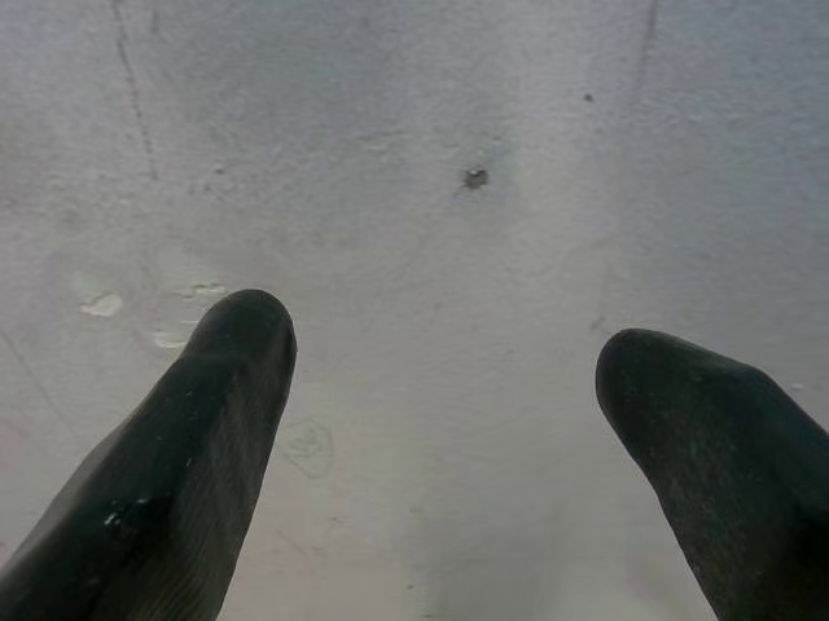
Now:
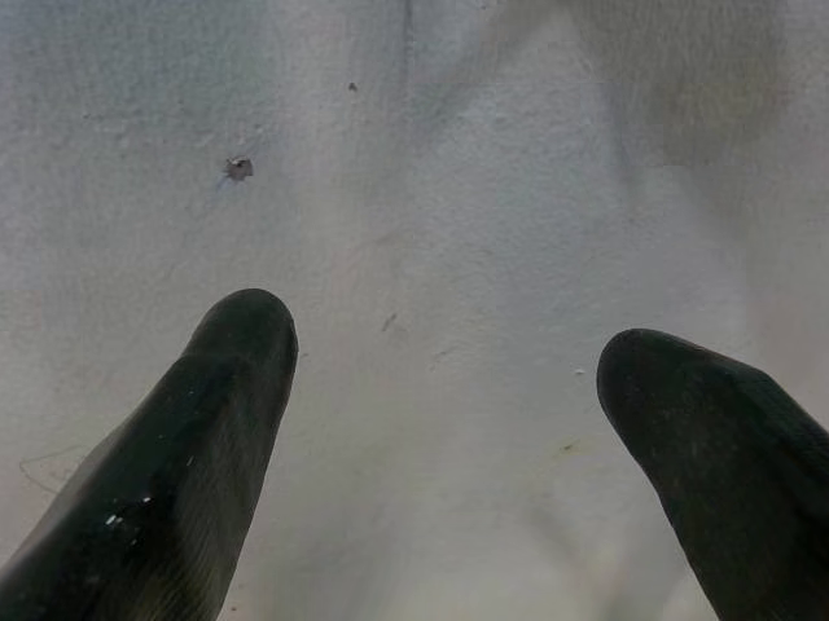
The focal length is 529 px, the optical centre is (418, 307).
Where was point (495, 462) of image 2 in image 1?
hidden
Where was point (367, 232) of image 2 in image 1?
[584, 235]
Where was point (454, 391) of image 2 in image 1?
hidden
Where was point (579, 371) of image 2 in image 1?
[795, 386]
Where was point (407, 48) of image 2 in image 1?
[646, 57]
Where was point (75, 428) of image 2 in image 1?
[311, 405]
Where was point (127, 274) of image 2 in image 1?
[370, 273]
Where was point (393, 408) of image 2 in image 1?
[587, 409]
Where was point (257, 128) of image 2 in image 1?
[496, 141]
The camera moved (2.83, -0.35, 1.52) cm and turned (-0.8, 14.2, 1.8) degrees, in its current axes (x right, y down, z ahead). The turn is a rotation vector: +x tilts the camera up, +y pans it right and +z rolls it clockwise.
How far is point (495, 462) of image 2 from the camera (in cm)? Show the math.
Same point in image 1: hidden, so can't triangulate
Depth by eye: about 27.5 cm
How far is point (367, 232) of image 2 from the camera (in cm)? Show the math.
Same point in image 1: (584, 235)
Lens distortion: small
Without the rotation = (584, 235) rotated by (0.8, -14.2, -1.8) degrees = (446, 228)
Parallax in x = 446 - 367 = 79 px
Pixels from centre = 446 - 418 = 28 px
Depth = (focal length * move right - pixels from centre * move ahead) / parallax = (529 * 2.83 - 28 * 1.52) / 79 = (1497.07 - 42.56) / 79 = 1454.51 / 79 = 18.4 cm
